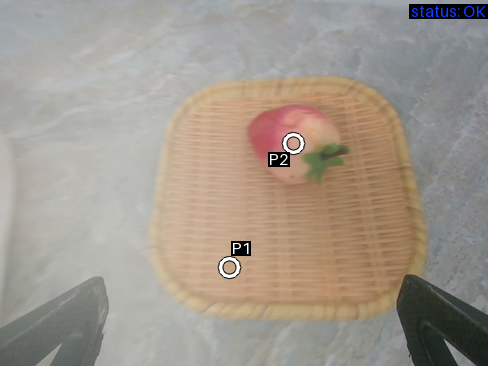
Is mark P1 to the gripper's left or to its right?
left
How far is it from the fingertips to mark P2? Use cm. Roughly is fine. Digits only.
13
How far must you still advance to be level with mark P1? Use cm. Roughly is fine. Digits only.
10
